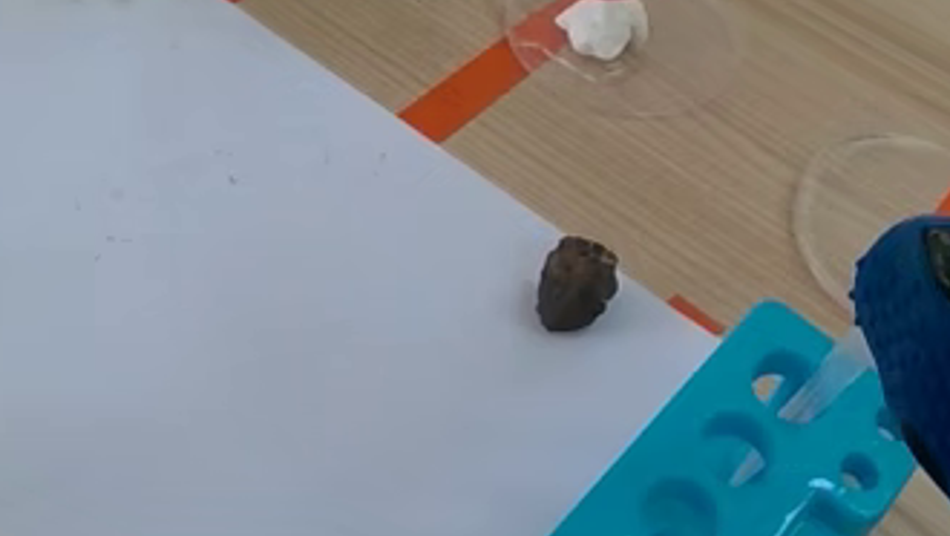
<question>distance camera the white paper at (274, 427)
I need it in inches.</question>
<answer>12.4 in.</answer>
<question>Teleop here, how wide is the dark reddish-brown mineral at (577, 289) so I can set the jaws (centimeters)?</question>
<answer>2.4 cm.</answer>
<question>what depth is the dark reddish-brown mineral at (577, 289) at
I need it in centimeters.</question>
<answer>33.6 cm.</answer>
